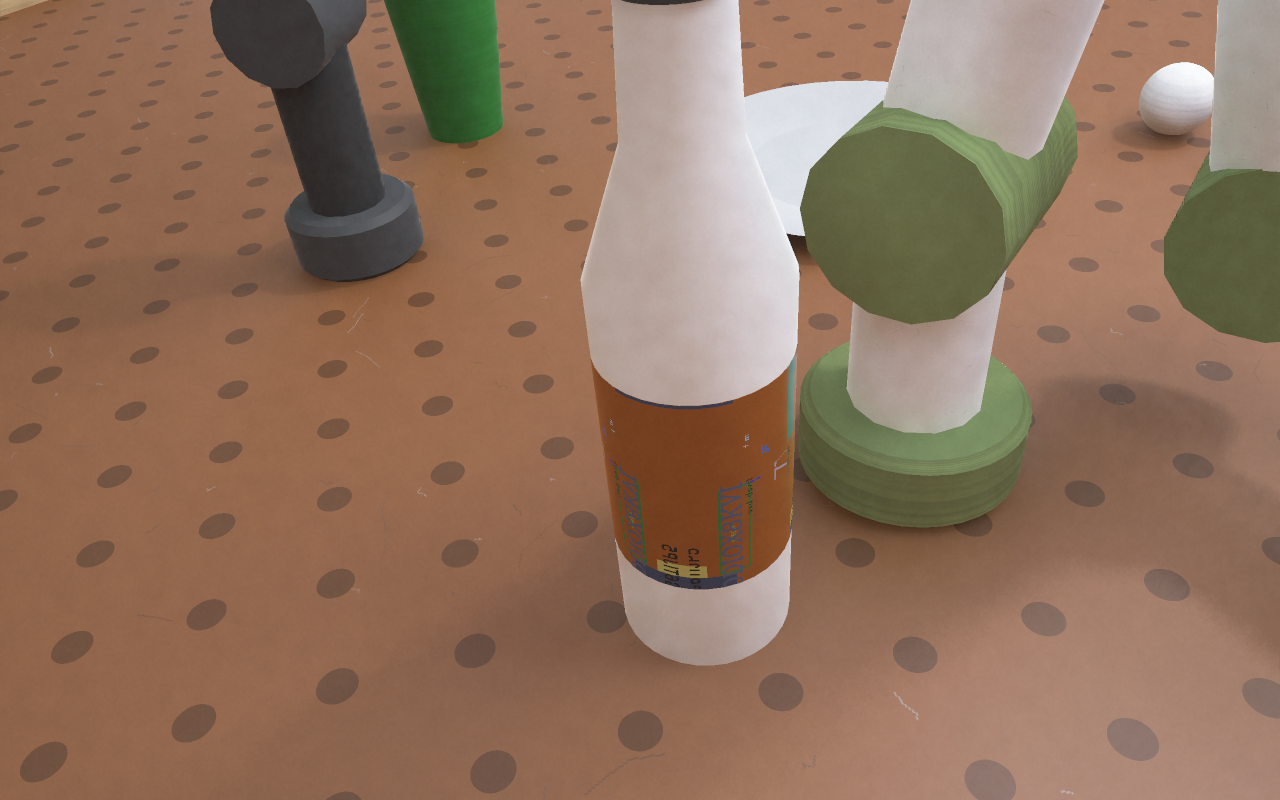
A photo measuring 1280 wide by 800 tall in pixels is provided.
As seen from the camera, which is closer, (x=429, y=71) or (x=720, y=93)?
(x=720, y=93)

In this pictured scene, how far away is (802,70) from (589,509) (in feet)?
1.56

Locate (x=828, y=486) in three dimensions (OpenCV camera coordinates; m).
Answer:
(0.074, 0.034, 0.378)

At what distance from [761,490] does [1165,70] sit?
473mm

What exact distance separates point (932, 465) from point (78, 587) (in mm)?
331

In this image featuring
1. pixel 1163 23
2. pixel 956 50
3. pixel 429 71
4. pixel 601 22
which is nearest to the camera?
pixel 956 50

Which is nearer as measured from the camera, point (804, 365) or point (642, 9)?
point (642, 9)

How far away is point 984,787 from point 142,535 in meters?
0.33

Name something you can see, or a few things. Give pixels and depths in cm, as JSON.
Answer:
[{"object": "ball", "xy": [1177, 98], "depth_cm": 58.0}]

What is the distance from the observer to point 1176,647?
322 mm

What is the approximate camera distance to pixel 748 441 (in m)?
0.27

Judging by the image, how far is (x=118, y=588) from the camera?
0.38 m

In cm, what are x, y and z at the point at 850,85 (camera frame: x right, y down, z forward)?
(14.6, -21.9, 67.4)

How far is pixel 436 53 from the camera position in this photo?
0.64 meters

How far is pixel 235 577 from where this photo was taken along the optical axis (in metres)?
0.38

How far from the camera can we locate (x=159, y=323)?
0.53 metres

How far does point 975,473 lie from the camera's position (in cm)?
35.1

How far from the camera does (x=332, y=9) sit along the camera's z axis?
469 mm
